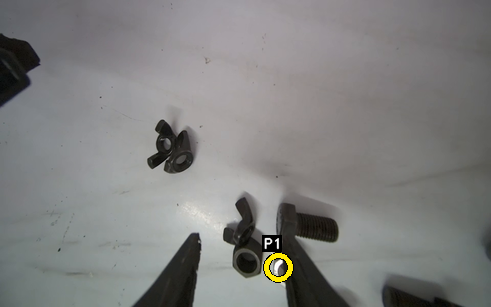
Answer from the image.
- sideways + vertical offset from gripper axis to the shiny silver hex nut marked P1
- 2.9 centimeters right and 5.0 centimeters down
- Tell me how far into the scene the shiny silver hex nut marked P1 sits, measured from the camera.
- 13.4 centimeters
